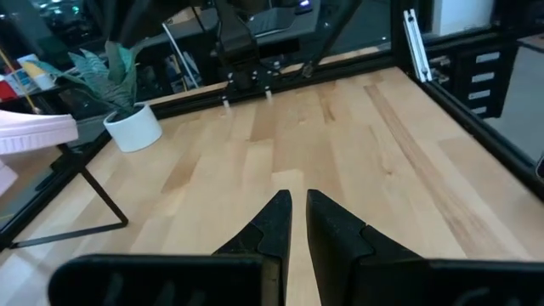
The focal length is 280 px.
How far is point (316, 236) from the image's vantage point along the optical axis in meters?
0.088

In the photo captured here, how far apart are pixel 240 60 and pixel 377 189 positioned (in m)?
0.437

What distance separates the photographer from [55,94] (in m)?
2.114

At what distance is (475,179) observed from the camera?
1.042 feet

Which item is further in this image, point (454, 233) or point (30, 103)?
point (30, 103)

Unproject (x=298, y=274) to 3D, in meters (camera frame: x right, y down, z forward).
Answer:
(0.025, 0.119, 0.276)

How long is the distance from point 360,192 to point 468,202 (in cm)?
11.4

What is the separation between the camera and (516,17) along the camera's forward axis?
22.78 inches

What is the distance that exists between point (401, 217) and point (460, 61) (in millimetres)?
512

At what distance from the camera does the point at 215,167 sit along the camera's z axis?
48.4 centimetres

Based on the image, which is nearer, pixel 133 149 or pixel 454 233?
pixel 454 233

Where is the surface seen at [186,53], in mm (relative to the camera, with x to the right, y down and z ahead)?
(-318, -376, 996)

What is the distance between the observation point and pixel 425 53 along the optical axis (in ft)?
1.838

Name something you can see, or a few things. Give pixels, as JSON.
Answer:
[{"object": "table", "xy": [296, 201]}]

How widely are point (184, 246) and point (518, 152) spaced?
42.5 centimetres

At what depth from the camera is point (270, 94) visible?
27.16 inches

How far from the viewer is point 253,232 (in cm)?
7.0

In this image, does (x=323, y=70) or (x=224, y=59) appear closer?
(x=224, y=59)
